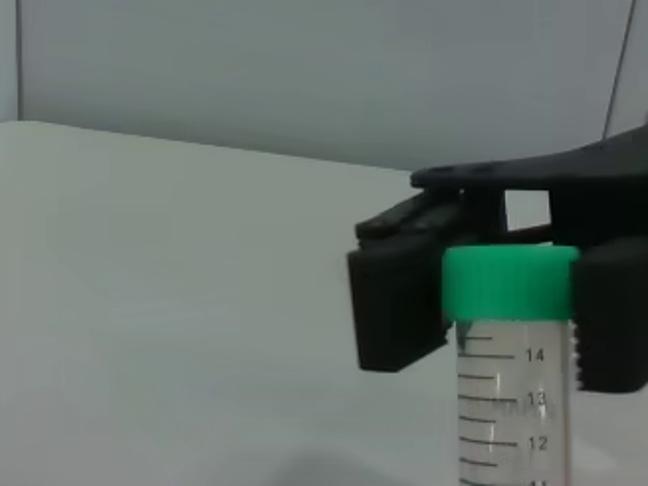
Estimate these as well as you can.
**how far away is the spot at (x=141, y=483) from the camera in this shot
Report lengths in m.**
Approx. 0.478 meters.

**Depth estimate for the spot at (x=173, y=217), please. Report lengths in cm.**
Approx. 68.6 centimeters.

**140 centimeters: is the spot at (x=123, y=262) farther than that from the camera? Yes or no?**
No.

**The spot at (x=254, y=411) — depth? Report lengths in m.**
Approx. 0.529 meters.

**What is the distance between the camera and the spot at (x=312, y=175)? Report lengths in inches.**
Approx. 29.9 inches.

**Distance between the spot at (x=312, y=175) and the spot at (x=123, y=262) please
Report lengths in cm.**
Approx. 17.0 centimeters.

